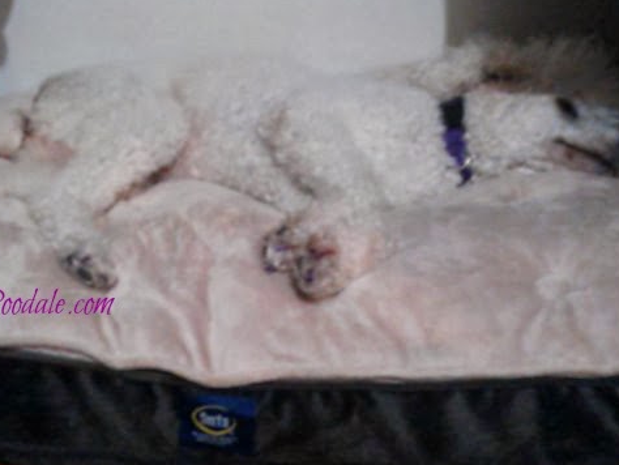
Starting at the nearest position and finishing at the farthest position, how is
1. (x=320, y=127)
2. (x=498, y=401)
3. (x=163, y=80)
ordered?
(x=498, y=401) → (x=320, y=127) → (x=163, y=80)

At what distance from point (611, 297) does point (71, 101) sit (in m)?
1.04

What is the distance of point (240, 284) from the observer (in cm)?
106

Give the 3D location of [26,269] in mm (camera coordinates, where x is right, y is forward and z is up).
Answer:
(-460, 1095, -61)

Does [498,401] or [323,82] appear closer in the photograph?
[498,401]

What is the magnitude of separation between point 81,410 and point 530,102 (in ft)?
3.23

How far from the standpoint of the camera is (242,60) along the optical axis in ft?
4.94

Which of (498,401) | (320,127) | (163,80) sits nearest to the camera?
(498,401)

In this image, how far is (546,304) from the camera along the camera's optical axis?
1.05m

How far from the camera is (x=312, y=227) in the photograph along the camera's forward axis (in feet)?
3.60

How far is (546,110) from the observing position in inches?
52.5

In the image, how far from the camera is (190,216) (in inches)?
46.1

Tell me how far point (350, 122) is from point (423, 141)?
15cm

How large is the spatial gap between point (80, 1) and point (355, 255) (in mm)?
1030

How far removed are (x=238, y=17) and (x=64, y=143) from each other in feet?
1.80

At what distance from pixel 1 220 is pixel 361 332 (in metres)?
0.65

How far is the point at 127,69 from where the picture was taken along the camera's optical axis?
1.48m

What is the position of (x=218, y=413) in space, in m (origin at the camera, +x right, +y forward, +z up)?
(-0.14, 1.03, -0.27)

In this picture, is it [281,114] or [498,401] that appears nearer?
[498,401]

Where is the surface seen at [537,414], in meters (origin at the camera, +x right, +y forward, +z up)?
(0.34, 1.03, -0.27)

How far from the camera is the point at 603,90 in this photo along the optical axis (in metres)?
1.40

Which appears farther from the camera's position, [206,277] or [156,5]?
[156,5]

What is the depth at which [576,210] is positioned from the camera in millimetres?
1218
